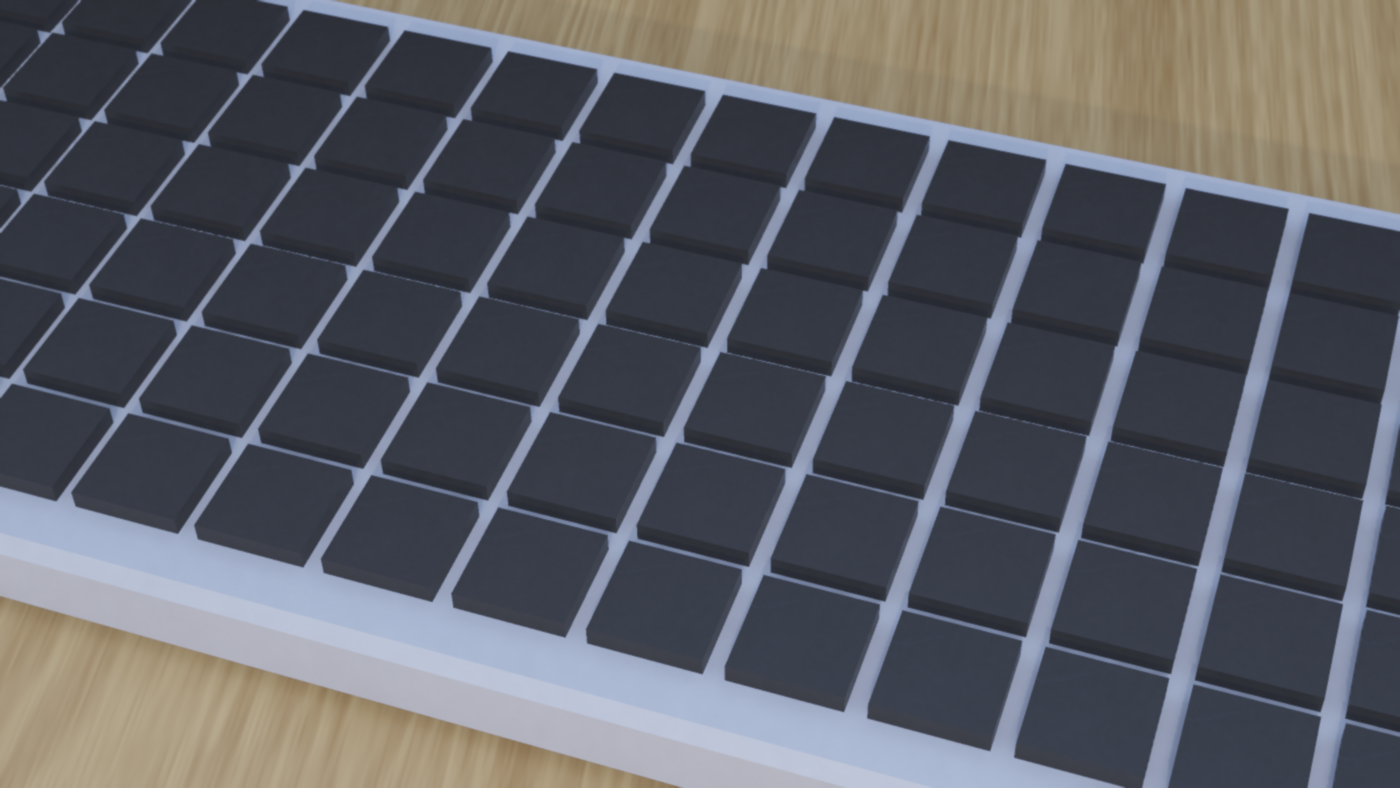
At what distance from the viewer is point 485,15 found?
418 mm

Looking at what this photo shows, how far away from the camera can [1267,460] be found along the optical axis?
315 mm

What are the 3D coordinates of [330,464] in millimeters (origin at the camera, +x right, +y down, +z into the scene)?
(-51, 10, 317)

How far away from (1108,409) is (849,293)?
42 mm

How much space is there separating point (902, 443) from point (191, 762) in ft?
0.35

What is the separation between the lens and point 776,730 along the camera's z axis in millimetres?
288

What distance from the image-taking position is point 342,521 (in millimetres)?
314

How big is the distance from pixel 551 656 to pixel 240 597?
0.142ft

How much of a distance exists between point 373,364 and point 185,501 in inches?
1.44

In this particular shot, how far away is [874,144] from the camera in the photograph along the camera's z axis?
0.36m

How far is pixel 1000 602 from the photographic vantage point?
0.977 feet

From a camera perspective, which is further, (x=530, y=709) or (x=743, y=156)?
(x=743, y=156)

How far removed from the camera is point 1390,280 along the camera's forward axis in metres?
0.34

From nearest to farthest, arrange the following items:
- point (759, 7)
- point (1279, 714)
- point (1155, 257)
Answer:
1. point (1279, 714)
2. point (1155, 257)
3. point (759, 7)

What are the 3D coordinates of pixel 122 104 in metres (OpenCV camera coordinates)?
(-0.095, -0.047, 0.374)

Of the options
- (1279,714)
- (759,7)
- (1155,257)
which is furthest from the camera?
(759,7)

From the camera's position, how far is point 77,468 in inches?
12.63

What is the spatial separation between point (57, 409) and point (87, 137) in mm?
62

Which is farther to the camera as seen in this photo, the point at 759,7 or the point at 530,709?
the point at 759,7

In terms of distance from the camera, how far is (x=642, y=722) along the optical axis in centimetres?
29.1

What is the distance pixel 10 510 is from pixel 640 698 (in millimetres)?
94

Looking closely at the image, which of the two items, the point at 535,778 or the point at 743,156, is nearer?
the point at 535,778

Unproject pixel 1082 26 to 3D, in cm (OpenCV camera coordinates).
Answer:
(6.9, -6.6, 41.3)
